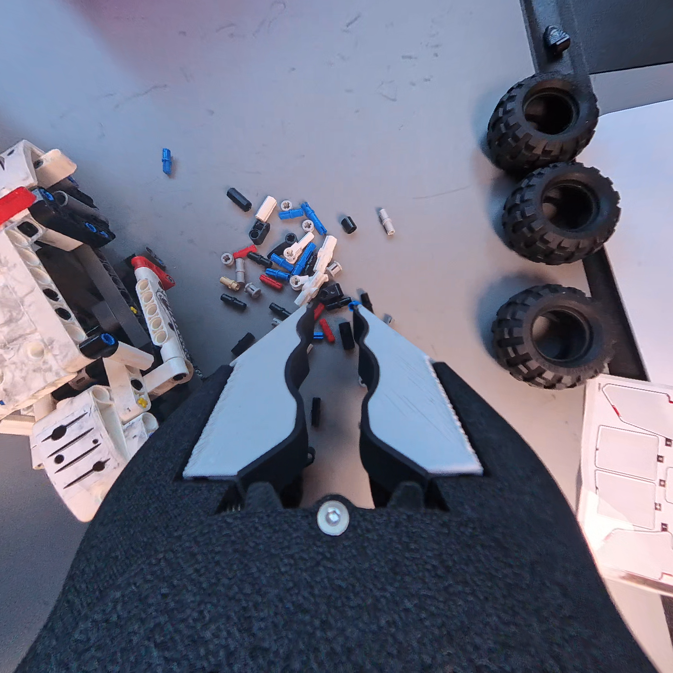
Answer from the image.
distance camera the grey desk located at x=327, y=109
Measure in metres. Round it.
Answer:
0.19 metres
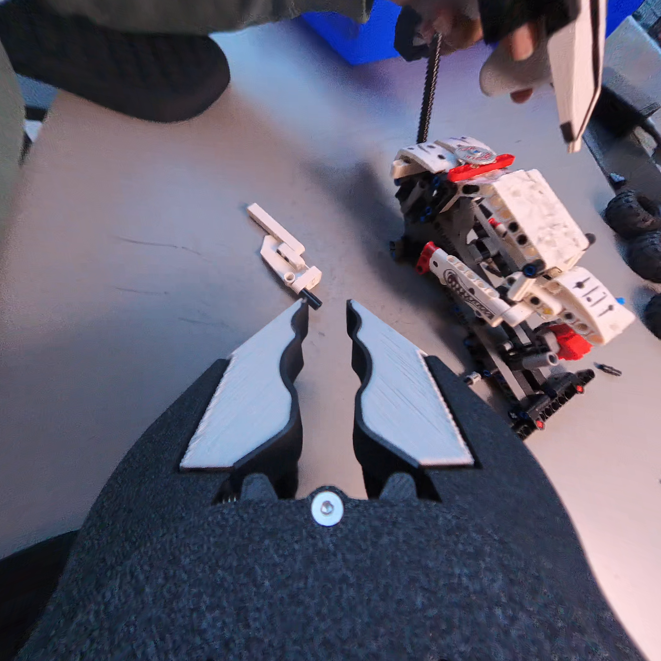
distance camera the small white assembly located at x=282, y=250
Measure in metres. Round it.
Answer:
0.20 metres
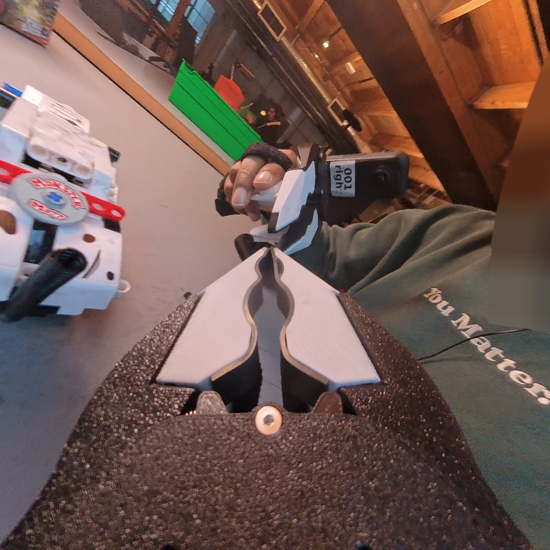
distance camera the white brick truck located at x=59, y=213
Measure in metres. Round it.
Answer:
0.10 metres
